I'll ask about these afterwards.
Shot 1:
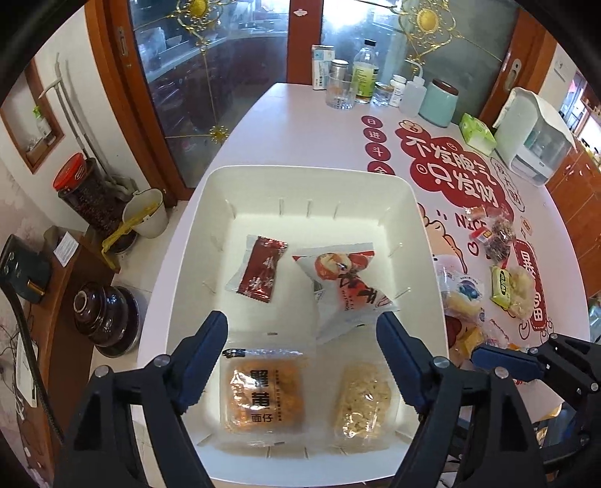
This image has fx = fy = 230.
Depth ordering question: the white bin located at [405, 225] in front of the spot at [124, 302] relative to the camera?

Yes

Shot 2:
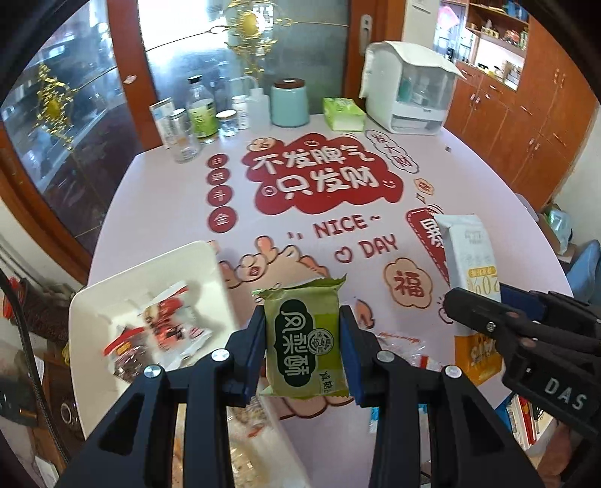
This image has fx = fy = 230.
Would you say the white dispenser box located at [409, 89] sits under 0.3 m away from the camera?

No

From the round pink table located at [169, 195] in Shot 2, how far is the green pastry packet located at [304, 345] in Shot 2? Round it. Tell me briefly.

Somewhere around 0.47 m.

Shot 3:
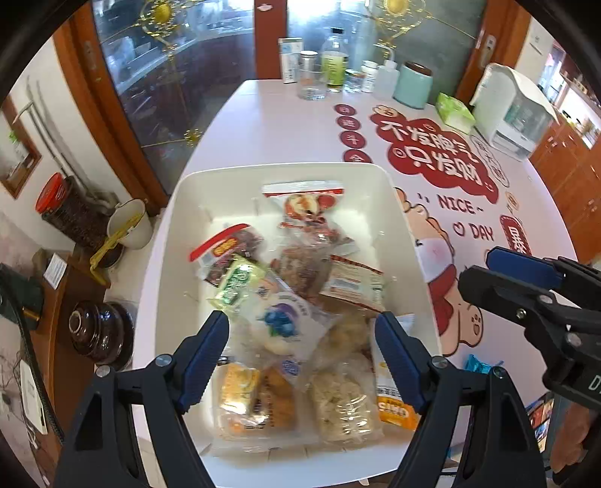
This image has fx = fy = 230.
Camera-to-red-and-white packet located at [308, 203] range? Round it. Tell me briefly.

Depth: 0.25 m.

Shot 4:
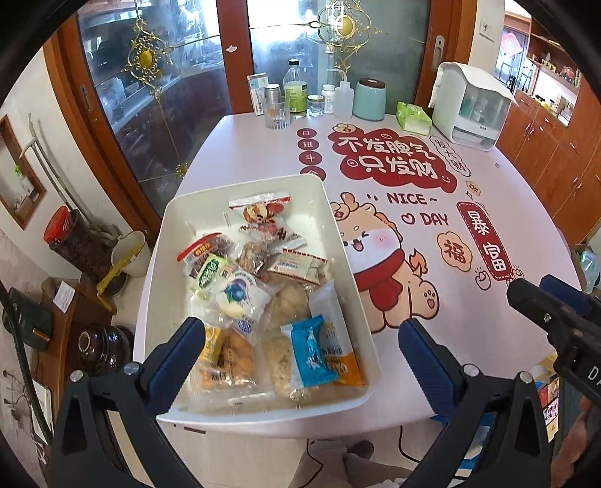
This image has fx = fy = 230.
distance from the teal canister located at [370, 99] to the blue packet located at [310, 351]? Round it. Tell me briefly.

0.72 m or so.

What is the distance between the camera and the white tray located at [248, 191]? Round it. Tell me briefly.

Maybe 0.34 m.

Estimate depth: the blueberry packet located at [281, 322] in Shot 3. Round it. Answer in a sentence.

That's 0.19 m.

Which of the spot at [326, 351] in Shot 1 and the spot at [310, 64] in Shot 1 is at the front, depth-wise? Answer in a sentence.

The spot at [326, 351] in Shot 1 is nearer.

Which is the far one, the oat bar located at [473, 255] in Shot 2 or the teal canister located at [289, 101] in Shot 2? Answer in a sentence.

The teal canister, it's more distant.

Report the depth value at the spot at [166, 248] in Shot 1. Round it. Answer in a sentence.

I'd say 1.11 m.

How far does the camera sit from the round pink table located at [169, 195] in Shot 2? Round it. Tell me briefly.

About 0.44 m.

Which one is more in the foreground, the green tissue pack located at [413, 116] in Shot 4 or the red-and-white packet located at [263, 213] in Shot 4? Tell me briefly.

the red-and-white packet

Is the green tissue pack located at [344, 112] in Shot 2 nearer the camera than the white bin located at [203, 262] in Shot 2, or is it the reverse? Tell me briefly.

Looks like the white bin.

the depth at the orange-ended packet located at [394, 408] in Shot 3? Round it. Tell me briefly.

0.17 m, roughly.

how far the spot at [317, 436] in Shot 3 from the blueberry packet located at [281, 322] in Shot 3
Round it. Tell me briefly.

0.13 m or so.

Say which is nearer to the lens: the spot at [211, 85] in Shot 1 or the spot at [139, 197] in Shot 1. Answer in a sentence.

Pretty sure it's the spot at [211, 85] in Shot 1.

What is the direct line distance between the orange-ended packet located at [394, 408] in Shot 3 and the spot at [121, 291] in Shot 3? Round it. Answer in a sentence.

They're about 1.33 m apart.

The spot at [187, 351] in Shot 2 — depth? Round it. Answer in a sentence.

The depth is 0.23 m.

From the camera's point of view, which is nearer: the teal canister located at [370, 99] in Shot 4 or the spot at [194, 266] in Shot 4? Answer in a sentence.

The spot at [194, 266] in Shot 4 is closer.

